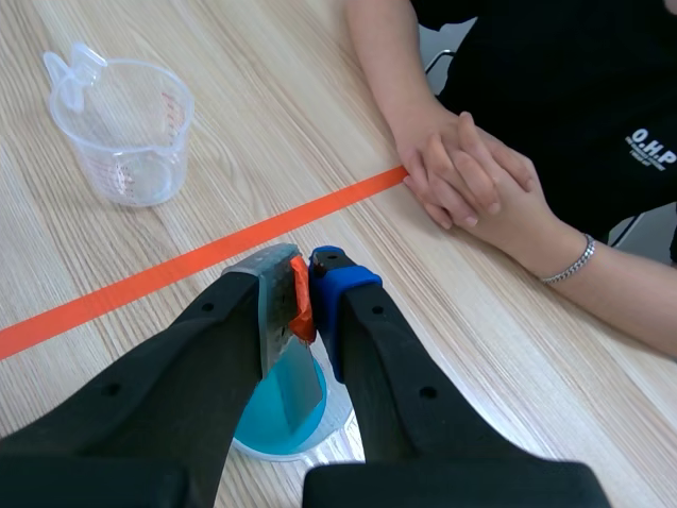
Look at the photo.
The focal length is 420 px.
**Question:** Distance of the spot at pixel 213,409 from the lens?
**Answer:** 85 millimeters.

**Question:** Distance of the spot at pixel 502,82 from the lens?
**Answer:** 508 millimeters.

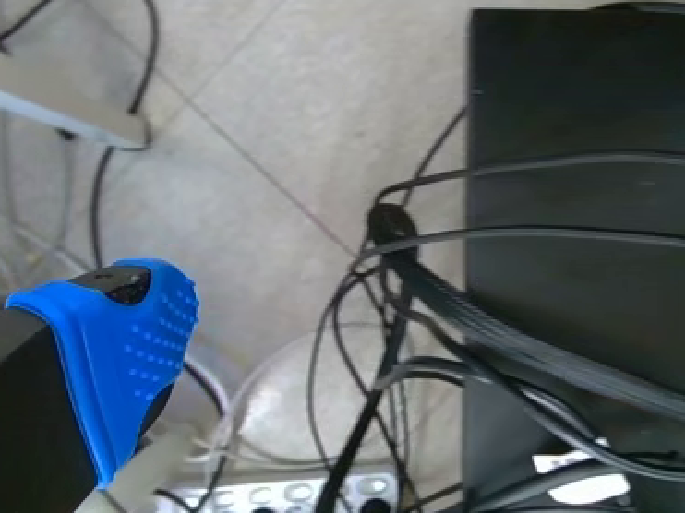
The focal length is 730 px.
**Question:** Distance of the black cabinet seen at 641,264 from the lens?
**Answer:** 334 millimeters.

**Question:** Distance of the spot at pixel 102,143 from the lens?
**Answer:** 860 millimeters.

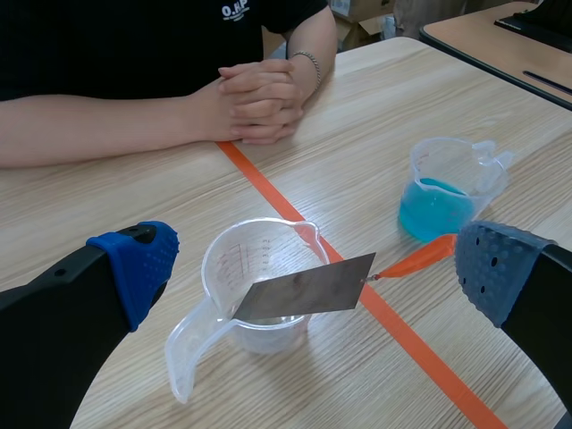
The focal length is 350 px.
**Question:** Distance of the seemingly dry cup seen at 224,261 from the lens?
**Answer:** 288 millimeters.

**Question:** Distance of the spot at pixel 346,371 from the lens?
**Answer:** 294 millimeters.

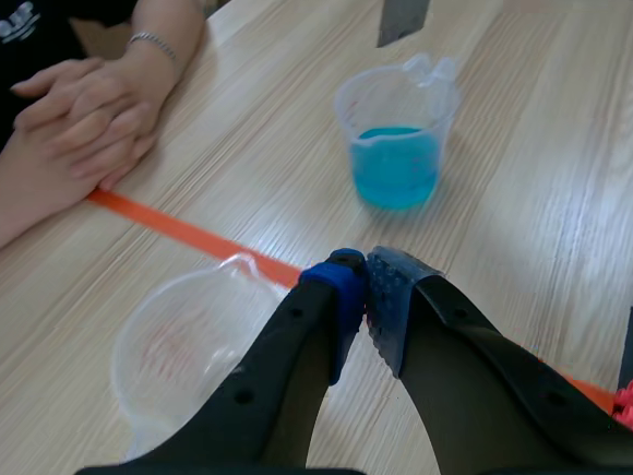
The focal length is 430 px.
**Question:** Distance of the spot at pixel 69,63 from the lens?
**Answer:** 436 millimeters.

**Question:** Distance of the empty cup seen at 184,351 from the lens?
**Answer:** 265 millimeters.

